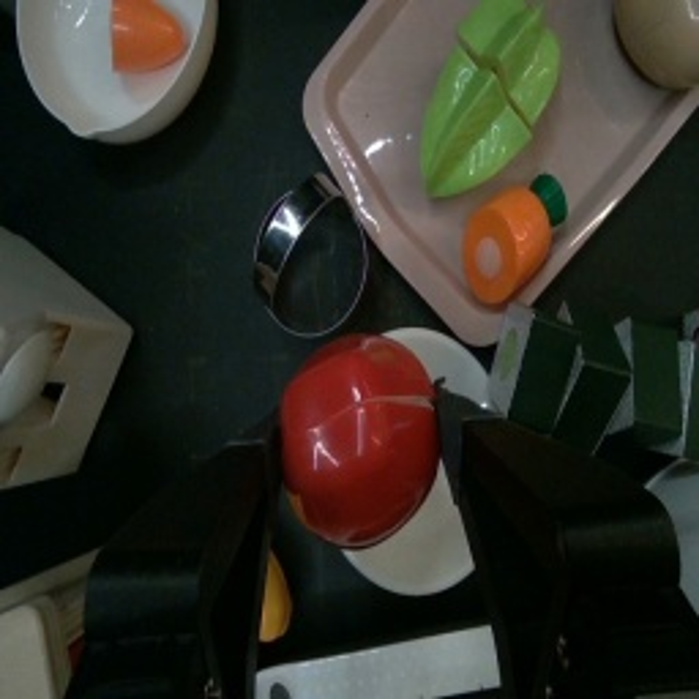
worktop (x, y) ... x=162, y=301
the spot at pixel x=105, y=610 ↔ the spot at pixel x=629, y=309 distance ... 25.2 centimeters.
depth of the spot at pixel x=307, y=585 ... 24.1 centimeters.
